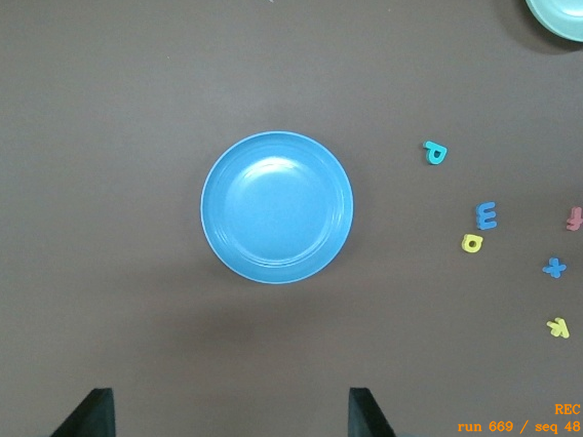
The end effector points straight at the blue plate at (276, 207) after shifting 3.5 cm to the right and 8.1 cm up.
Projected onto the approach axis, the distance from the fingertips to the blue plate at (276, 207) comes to 37.7 cm.
